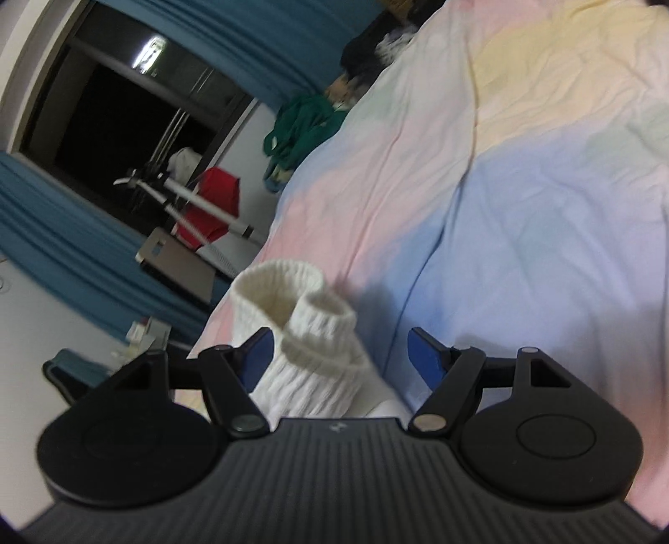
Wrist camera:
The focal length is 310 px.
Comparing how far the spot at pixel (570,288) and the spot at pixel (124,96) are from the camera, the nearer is the spot at pixel (570,288).
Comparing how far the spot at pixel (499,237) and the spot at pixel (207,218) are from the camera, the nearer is the spot at pixel (499,237).
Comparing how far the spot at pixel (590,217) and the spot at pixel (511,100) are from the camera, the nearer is the spot at pixel (590,217).
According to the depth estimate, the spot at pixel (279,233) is fifty-nine centimetres from the camera.
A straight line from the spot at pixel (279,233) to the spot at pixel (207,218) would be ninety-three centimetres long.
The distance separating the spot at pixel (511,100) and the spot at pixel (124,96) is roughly two hundred eight centimetres.
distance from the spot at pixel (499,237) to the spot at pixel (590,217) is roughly eight centimetres
